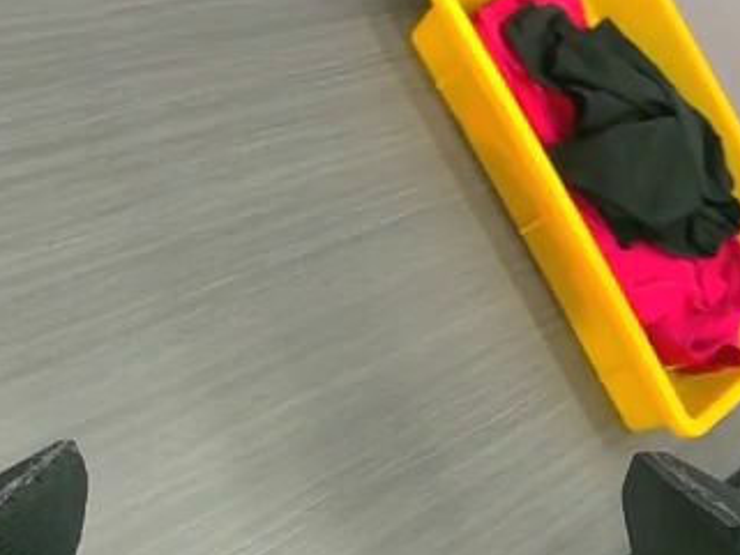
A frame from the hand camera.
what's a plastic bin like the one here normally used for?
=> holding or storing things
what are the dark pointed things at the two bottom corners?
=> the gripper's fingers
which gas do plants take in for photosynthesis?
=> carbon dioxide
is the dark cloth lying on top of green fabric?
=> no, the fabric under it is pinkish red
Is distance camera to the yellow tray at pixel <531, 219> smaller than 1m?
=> Yes
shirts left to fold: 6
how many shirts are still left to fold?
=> 6 shirts
